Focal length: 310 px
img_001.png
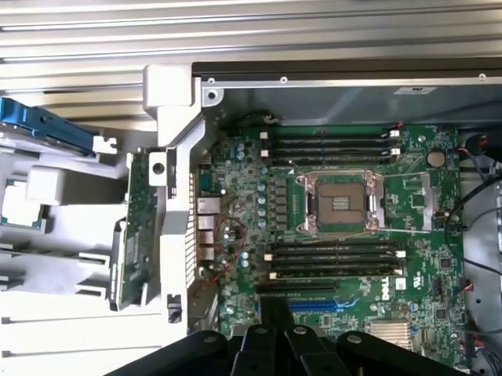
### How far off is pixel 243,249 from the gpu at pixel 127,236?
0.128 m.

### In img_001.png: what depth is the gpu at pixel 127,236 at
0.292 m.

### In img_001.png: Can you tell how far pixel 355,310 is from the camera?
0.353 m.

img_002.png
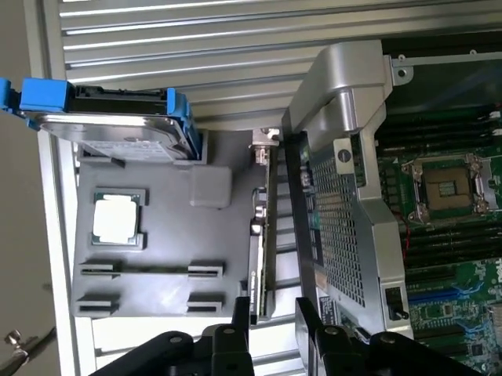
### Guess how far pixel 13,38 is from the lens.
0.357 m.

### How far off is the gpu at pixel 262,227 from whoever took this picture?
0.269 m.

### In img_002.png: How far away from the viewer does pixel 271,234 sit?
0.335 m.

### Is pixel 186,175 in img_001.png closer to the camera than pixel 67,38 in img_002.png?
Yes.

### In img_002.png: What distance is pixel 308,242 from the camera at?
0.340 m.

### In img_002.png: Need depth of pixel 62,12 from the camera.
0.354 m.

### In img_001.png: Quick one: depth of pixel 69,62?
0.384 m.

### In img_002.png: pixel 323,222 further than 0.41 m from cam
No.

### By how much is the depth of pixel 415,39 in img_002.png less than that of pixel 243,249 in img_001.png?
0.156 m.

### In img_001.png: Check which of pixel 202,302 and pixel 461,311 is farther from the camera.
Pixel 461,311.

